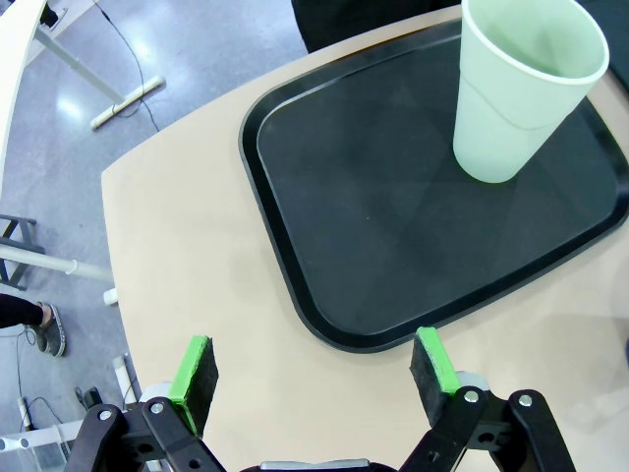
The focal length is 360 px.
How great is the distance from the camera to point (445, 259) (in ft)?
0.900

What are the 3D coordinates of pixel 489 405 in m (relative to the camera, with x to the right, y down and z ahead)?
(0.054, 0.050, 0.093)

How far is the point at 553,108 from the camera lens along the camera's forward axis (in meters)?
0.146

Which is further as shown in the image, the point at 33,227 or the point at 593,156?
the point at 33,227

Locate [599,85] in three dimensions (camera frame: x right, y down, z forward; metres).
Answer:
(0.316, -0.174, 0.273)

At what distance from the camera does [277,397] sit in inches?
11.11

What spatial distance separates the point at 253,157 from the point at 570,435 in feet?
1.274

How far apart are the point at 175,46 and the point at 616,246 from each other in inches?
79.28

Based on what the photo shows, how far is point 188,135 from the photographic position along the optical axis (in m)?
0.363

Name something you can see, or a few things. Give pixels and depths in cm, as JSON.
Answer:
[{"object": "tall mint-green tumbler", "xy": [521, 83], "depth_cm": 13.8}]

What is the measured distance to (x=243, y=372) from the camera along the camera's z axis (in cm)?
29.3

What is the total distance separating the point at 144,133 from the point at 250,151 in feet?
4.864

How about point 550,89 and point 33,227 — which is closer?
point 550,89

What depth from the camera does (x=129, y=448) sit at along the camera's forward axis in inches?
3.17

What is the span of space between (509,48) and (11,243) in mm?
2095

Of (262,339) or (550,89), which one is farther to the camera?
(262,339)

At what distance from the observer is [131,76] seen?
65.10 inches

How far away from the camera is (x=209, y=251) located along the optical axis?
32.5cm
